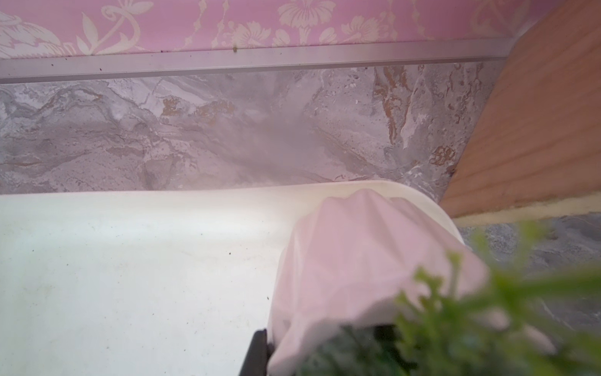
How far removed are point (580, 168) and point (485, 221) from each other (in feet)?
0.198

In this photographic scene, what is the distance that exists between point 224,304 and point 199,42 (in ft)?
0.796

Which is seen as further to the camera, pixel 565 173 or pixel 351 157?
pixel 351 157

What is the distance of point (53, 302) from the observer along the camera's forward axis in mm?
194

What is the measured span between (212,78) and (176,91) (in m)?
0.037

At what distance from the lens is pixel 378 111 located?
255 mm

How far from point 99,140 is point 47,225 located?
0.264 feet

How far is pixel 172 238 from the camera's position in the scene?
0.698 feet

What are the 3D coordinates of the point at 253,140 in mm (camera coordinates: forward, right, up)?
(240, -45, 41)

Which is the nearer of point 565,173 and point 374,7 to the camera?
point 565,173

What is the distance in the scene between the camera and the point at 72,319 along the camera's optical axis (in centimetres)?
19.3

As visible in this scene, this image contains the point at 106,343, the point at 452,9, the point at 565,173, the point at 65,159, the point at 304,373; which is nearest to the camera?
the point at 304,373

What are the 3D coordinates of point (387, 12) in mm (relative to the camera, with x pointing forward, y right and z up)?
(251, 79, 153)

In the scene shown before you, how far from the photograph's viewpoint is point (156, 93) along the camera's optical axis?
24.3 centimetres

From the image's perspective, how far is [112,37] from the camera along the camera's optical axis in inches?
9.68

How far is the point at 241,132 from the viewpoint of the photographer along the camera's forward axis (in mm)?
241

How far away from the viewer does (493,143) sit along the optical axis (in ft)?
0.692

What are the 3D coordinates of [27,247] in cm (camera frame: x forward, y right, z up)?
(20.0, -23.4, -4.8)

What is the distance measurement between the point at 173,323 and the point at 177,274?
0.117ft

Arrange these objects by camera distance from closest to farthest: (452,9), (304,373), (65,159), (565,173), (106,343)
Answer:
(304,373)
(565,173)
(106,343)
(65,159)
(452,9)

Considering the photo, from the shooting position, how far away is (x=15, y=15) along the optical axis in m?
0.213

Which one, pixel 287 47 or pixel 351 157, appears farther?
pixel 287 47

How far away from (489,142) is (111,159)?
1.063ft
